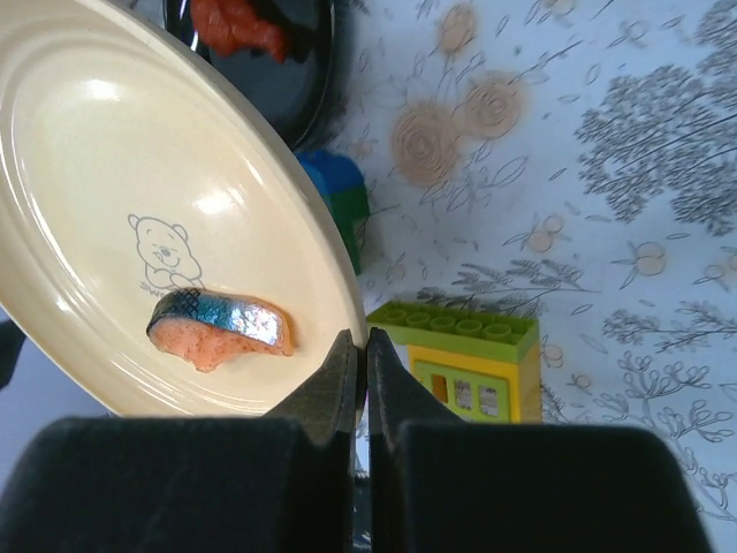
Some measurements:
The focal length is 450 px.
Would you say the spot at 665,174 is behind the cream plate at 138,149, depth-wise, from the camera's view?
yes
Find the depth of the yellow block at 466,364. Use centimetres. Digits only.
23.2
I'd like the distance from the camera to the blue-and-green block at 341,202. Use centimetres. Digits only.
25.2
